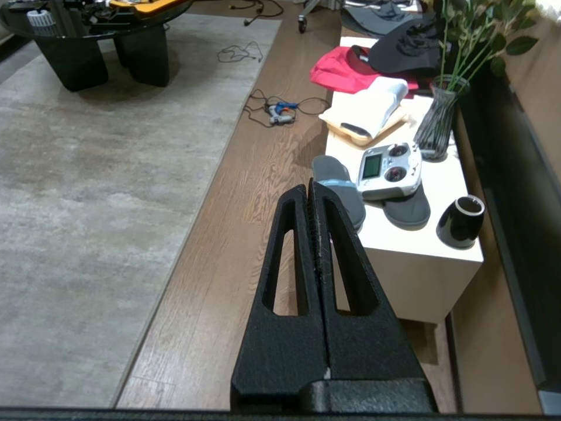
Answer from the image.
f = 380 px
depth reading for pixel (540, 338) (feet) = 2.3
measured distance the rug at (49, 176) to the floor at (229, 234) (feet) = 2.8
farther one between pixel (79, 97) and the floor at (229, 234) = pixel (79, 97)
